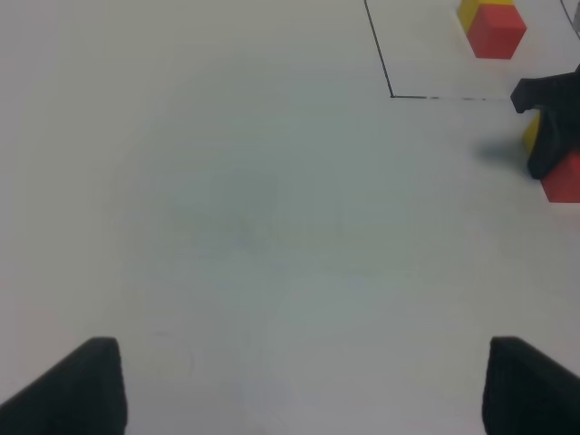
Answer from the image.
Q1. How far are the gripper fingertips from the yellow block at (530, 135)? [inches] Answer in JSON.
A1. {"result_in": 17.7}

